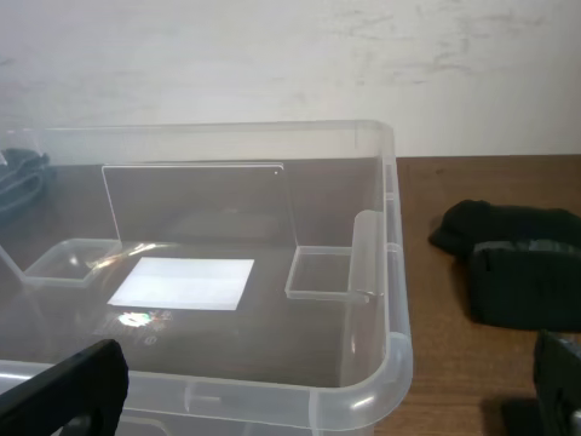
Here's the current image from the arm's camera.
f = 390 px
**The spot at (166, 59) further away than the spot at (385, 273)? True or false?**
true

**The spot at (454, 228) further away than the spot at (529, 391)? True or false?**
true

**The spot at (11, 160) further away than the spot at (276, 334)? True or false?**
true

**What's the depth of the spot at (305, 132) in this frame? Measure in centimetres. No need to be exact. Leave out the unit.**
35

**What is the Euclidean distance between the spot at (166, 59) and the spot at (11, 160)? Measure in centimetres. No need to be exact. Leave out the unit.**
27

